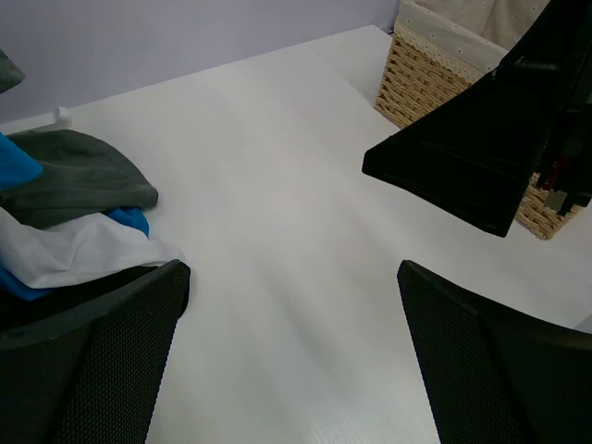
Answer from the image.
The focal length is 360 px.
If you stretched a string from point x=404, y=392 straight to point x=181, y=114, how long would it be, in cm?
Around 54 cm
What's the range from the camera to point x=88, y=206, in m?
Around 0.44 m
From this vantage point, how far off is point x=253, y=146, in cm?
Around 58 cm
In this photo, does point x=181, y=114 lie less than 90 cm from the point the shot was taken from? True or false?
True
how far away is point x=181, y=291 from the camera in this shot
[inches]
Around 6 in
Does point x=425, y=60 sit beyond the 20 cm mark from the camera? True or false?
True
